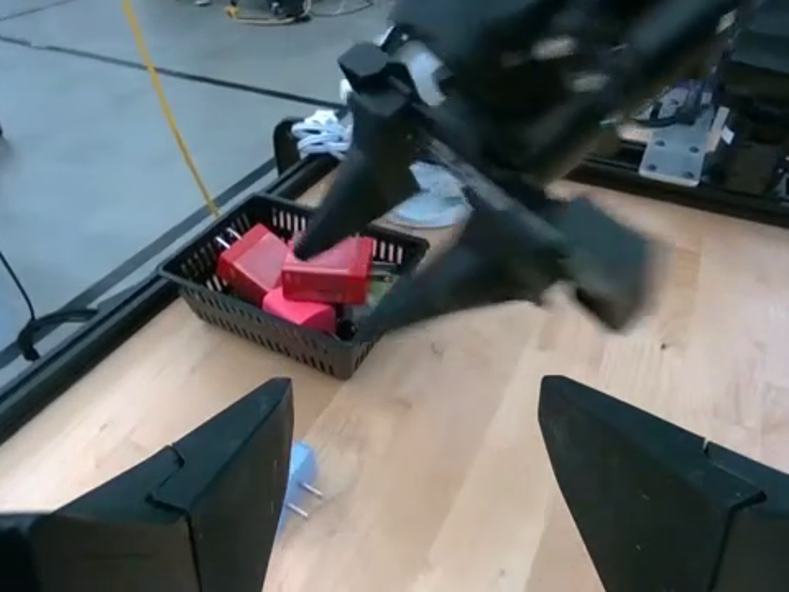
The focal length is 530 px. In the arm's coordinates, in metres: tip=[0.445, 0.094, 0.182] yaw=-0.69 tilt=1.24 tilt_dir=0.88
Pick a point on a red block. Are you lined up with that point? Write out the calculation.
Red block: pixel (324, 278)
Where the gripper would land if lowered vertically: below the image
Gap right in the image: about -0.036 m
Gap up in the image: about 0.197 m
Image right, in the arm's axes = (cos(yaw), sin(yaw)) = (cos(-0.69), sin(-0.69)) = (0.771, -0.637)
Image up, in the arm's axes = (-sin(yaw), cos(yaw)) = (0.637, 0.771)
Move = gap right * image right + gap up * image up = -0.036 * (0.771, -0.637) + 0.197 * (0.637, 0.771) = (0.098, 0.175) m
New position = tip + move = (0.445, 0.094) + (0.098, 0.175) = (0.543, 0.269) m
Length of the move = sqrt(0.098^2 + 0.175^2) = 0.201 m
Lined up (within 0.02 m)? 0.201 >= 0.02, so no
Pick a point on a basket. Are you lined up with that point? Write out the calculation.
Basket: pixel (336, 356)
Where the gripper would land if lowered vertically: below the image
Gap right in the image: about -0.029 m
Gap up in the image: about 0.160 m
Image right, in the arm's axes = (cos(yaw), sin(yaw)) = (cos(-0.69), sin(-0.69)) = (0.771, -0.637)
Image up, in the arm's axes = (-sin(yaw), cos(yaw)) = (0.637, 0.771)
Move = gap right * image right + gap up * image up = -0.029 * (0.771, -0.637) + 0.160 * (0.637, 0.771) = (0.080, 0.142) m
New position = tip + move = (0.445, 0.094) + (0.080, 0.142) = (0.525, 0.236) m
Length of the move = sqrt(0.080^2 + 0.142^2) = 0.163 m
Lined up (within 0.02 m)? 0.163 >= 0.02, so no
